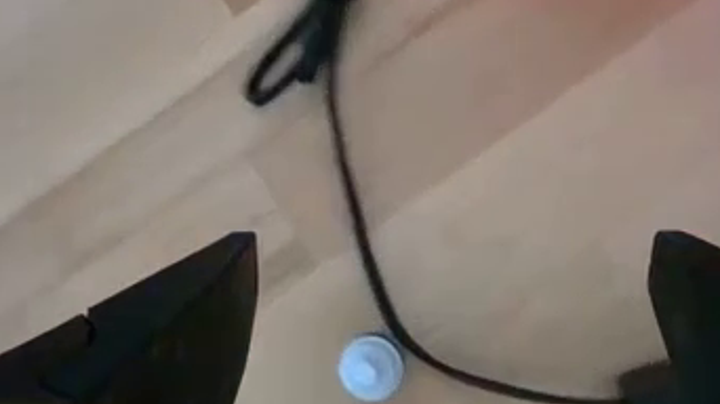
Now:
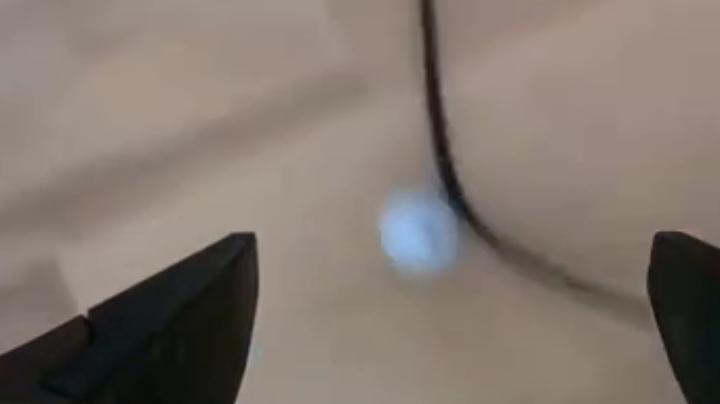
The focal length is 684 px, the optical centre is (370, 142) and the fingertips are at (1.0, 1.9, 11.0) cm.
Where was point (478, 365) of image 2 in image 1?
out of view
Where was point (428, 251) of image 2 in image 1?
[383, 385]
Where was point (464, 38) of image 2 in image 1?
[382, 202]
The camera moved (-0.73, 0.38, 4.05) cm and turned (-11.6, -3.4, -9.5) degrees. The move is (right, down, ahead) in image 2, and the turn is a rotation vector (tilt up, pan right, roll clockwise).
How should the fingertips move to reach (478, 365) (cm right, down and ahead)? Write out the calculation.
Match in image 1: out of view, so can't triangulate
Depth ≈ 18.3 cm
Right of the camera = (x − centre x) × depth ÷ focal length = (478 − 370) × 18.3 ÷ 684 = 2.9 cm
Down from the camera = (y − centre y) × depth ÷ focal length = (365 − 142) × 18.3 ÷ 684 = 6.0 cm
From the fingertips = (right, down, depth) − fingertips = (2.9, 6.0, 18.3) − (1.0, 1.9, 11.0) = (1.9, 4.1, 7.3) cm
Between the fingers? no
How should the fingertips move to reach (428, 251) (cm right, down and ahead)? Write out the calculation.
Match in image 1: (383, 385)
Lens distortion: small
Corrected for the turn = (383, 385) rotated by (11.6, 3.4, 9.5) degrees = (395, 241)
Parallax in x = 395 − 428 = -33 px
Pixels from centre = 395 − 370 = 25 px
Depth = (focal length × move right − pixels from centre × move ahead) ÷ parallax = (684 × (-0.73) − 25 × 4.05) ÷ (-33) = (-499.32 − 101.25) ÷ (-33) = -600.57 ÷ (-33) = 18.2 cm
Right of the camera = (x − centre x) × depth ÷ focal length = (428 − 370) × 18.2 ÷ 684 = 1.5 cm
Down from the camera = (y − centre y) × depth ÷ focal length = (251 − 142) × 18.2 ÷ 684 = 2.9 cm
From the fingertips = (right, down, depth) − fingertips = (1.5, 2.9, 18.2) − (1.0, 1.9, 11.0) = (0.5, 1.0, 7.2) cm
Between the fingers? no
